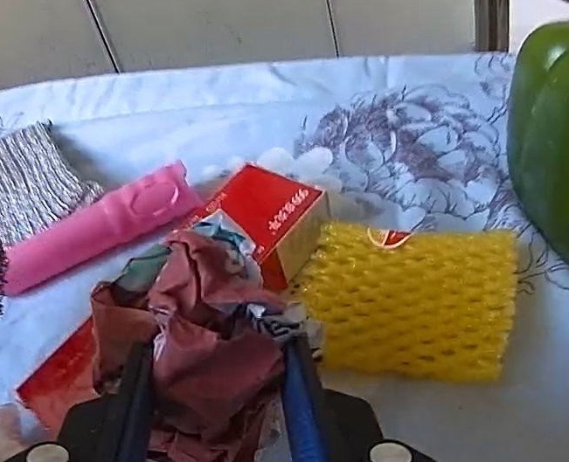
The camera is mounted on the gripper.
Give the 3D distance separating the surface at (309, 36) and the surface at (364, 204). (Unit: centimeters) 79.9
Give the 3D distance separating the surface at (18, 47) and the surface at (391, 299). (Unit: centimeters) 79.9
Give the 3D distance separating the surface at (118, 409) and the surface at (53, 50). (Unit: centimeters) 83.7
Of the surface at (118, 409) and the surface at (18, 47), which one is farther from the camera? surface at (18, 47)
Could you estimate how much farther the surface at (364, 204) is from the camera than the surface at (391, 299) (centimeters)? 5.2
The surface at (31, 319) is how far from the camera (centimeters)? 22.1
